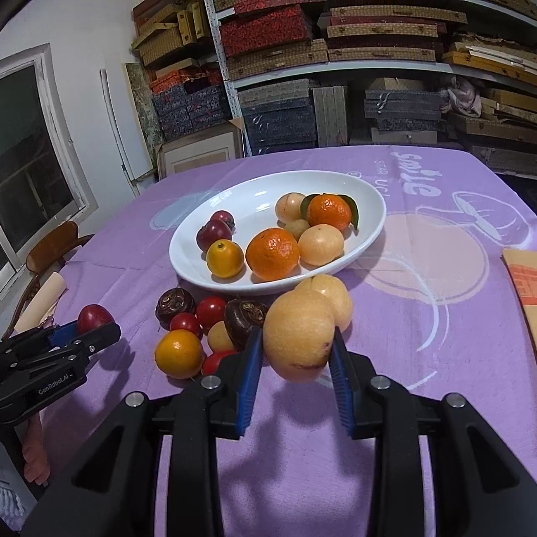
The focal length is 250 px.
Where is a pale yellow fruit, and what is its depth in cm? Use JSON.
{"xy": [299, 323], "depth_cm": 10.3}
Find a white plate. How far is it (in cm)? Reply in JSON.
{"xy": [251, 200], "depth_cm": 37.6}
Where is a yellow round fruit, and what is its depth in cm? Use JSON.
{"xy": [179, 353], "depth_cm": 16.2}
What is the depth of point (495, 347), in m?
0.147
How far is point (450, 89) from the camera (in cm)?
88.7
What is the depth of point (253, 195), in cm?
37.9
